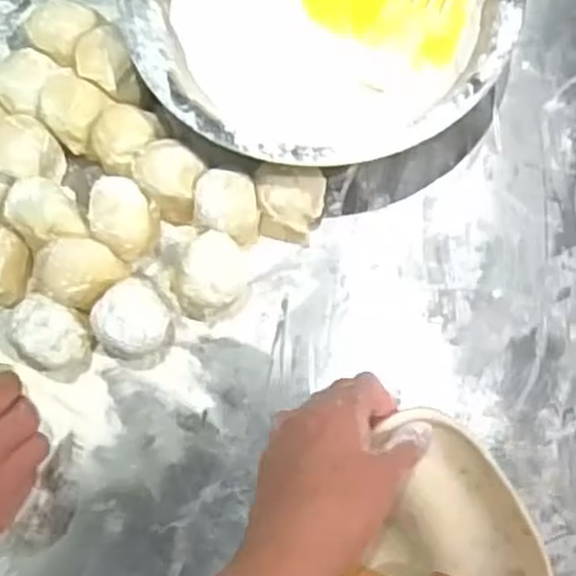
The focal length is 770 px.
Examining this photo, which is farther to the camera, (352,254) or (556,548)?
(352,254)

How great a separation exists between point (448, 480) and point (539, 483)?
8.1cm

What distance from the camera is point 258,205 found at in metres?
0.561

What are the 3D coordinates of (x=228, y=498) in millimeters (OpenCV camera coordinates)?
(-40, 145, 542)

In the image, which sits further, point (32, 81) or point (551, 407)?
point (32, 81)

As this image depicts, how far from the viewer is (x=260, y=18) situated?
0.608 meters

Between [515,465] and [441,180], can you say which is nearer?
[515,465]

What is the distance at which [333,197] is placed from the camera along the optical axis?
0.590 metres

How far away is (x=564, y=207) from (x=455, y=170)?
0.287 feet

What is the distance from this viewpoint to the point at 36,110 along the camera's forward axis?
23.11 inches

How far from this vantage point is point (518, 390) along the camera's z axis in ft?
1.778

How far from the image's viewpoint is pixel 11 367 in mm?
571

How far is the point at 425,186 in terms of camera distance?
0.585 meters

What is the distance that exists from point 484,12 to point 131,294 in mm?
326

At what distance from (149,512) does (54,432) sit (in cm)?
8.8

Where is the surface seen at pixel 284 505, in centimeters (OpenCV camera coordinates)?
(-0.1, 11.1, 40.0)

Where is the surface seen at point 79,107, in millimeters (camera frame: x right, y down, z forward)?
(-149, -131, 575)

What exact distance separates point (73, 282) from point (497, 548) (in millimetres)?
331

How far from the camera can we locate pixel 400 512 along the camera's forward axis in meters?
0.494

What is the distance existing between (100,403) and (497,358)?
28.6cm

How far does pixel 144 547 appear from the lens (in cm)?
53.8
